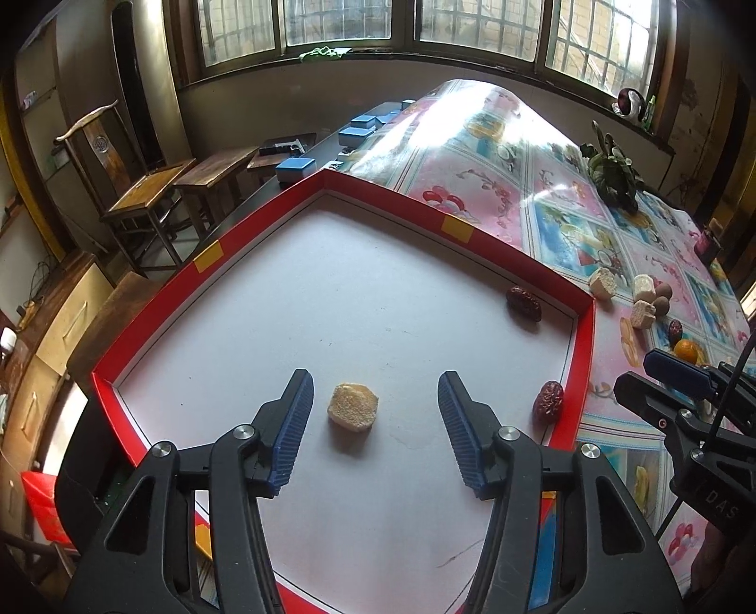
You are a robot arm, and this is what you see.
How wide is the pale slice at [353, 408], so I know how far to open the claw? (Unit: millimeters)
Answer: 24 mm
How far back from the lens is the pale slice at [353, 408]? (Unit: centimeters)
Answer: 13.8 cm
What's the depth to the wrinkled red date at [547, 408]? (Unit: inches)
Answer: 5.6 in
